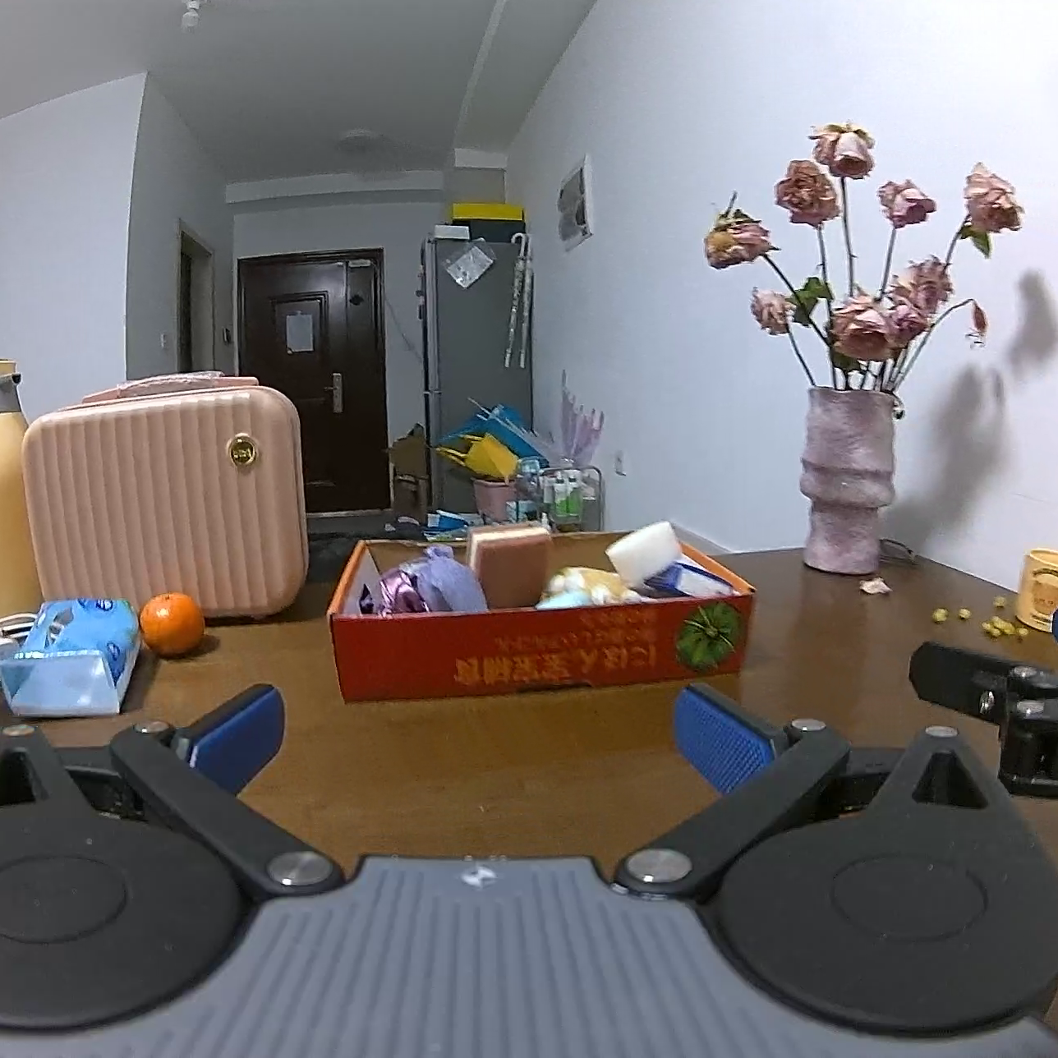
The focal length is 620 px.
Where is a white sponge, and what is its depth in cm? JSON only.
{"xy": [646, 551], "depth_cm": 49.6}
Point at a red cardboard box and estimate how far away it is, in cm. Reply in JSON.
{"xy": [500, 651], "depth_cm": 44.4}
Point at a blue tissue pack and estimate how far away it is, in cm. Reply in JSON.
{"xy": [75, 659], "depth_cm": 38.7}
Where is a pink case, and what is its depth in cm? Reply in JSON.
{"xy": [163, 485], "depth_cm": 54.6}
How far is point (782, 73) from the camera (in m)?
0.874
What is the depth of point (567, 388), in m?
2.637
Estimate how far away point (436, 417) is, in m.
3.168
